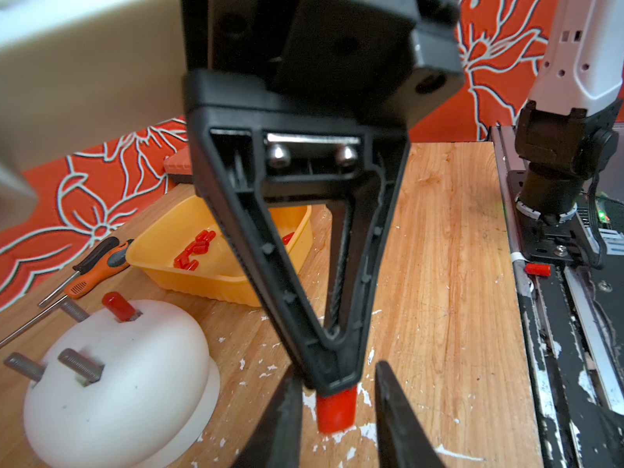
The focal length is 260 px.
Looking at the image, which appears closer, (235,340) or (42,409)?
(42,409)

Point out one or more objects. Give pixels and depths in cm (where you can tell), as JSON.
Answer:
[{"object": "red sleeve", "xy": [335, 408]}, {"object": "white dome", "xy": [119, 372], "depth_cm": 19.5}]

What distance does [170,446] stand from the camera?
23.6 centimetres

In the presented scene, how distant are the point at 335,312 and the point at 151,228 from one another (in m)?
0.411

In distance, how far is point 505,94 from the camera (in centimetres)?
53.1

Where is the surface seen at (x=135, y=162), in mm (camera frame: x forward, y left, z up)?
(640, 401, 155)

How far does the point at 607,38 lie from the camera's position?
0.682ft

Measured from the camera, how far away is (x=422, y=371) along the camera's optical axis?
0.241 m

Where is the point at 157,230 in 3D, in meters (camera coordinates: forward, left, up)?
(0.429, 0.235, 0.006)

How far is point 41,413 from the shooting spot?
0.613 ft

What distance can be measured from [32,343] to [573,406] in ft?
2.016

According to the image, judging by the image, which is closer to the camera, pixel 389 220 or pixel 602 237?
pixel 389 220

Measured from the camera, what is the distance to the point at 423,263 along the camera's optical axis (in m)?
0.332

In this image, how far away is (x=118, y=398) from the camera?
0.191 meters

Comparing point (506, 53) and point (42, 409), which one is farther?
point (506, 53)

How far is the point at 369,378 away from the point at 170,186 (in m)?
0.675

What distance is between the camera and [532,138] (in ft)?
0.954

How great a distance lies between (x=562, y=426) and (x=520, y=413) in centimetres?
2.8
